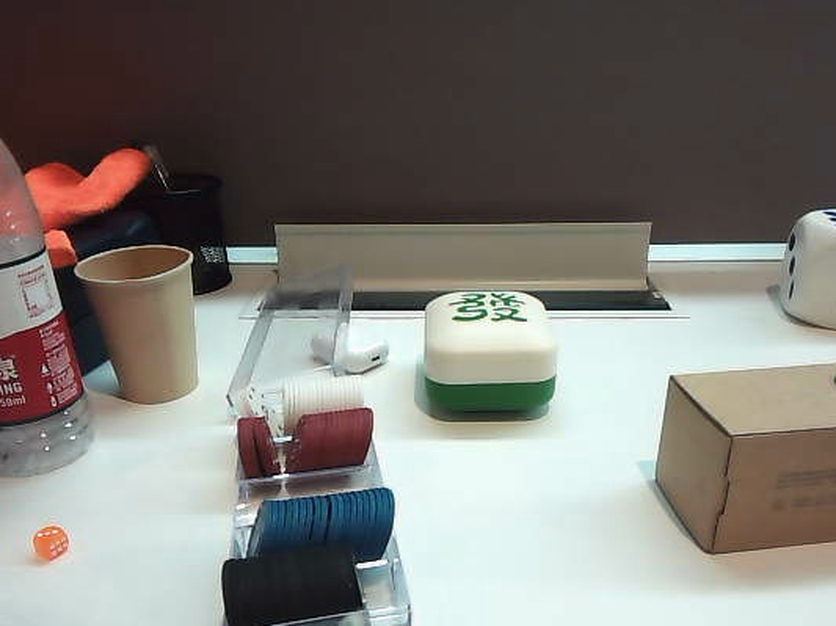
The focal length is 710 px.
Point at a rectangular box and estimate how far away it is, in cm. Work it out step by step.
Location: (775, 458)
Endpoints: (780, 369), (792, 543)
Size in pixels = sqrt((792 - 780)^2 + (543 - 369)^2) = 174 px
Real size: about 8.8 cm
Distance from the camera = focal length * real size / size in pixels = 710 * 8.8 / 174 = 35.9 cm
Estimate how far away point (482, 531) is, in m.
0.368
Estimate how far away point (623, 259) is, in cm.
70.1
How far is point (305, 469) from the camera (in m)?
0.389
